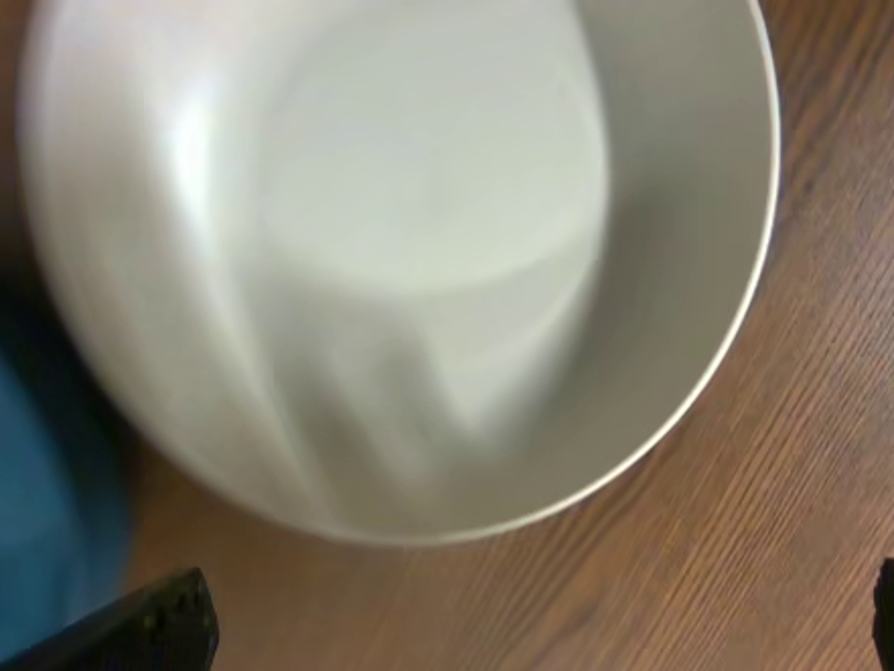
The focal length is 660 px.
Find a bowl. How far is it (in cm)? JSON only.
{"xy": [400, 211], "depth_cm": 22.3}
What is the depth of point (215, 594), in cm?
26.0
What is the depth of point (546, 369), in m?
0.225
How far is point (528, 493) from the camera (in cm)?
21.2
